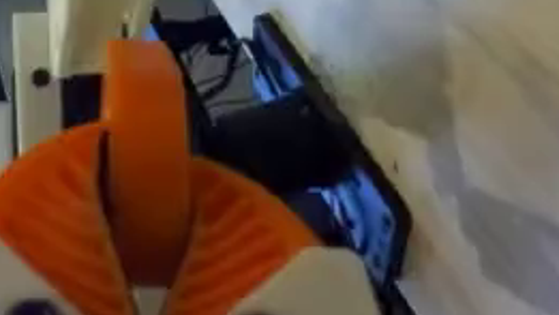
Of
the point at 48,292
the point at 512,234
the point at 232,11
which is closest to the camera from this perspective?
the point at 48,292

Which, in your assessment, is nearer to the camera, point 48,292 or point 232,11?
point 48,292

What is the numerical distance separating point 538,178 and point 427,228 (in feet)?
0.37

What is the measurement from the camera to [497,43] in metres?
0.34

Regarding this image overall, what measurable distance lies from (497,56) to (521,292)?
112mm

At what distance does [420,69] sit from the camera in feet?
1.34

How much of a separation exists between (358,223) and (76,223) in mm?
387

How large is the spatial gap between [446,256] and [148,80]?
0.31 metres

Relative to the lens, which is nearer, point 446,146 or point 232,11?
point 446,146

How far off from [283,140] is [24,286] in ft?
1.30

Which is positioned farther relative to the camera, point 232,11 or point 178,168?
point 232,11

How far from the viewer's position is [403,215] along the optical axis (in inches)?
18.34

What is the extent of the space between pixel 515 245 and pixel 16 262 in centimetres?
29.2

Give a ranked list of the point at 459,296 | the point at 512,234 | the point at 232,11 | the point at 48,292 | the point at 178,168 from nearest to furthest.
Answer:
the point at 48,292 < the point at 178,168 < the point at 512,234 < the point at 459,296 < the point at 232,11

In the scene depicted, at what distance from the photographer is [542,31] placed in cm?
31.7

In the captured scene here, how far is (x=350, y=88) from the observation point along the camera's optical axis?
0.49 metres

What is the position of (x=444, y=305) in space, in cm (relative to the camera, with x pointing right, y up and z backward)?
(8.8, -8.1, -46.3)

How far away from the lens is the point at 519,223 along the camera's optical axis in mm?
371

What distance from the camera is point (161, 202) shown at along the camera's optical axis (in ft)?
0.52

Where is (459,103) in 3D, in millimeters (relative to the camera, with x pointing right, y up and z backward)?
(82, 26, -385)

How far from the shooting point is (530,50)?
327 mm

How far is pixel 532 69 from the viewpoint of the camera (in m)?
0.33

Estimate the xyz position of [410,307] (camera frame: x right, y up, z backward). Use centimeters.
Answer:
(7.7, -9.2, -51.2)
